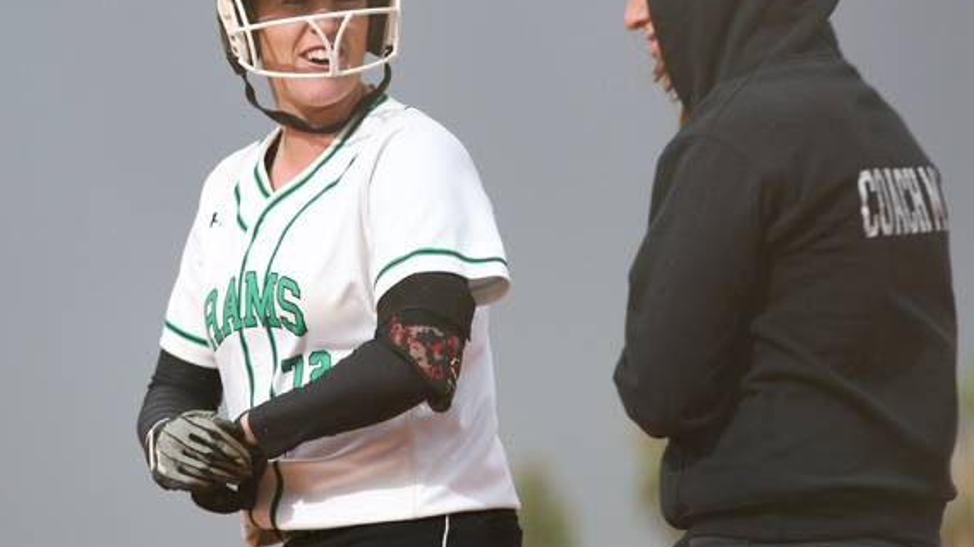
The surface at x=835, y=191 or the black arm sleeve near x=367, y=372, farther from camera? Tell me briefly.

Farther: the black arm sleeve near x=367, y=372

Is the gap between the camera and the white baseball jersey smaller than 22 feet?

Yes

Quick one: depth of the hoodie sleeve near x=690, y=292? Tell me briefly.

It's about 8.2 feet away.

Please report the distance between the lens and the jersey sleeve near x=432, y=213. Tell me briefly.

Maybe 9.9 feet.

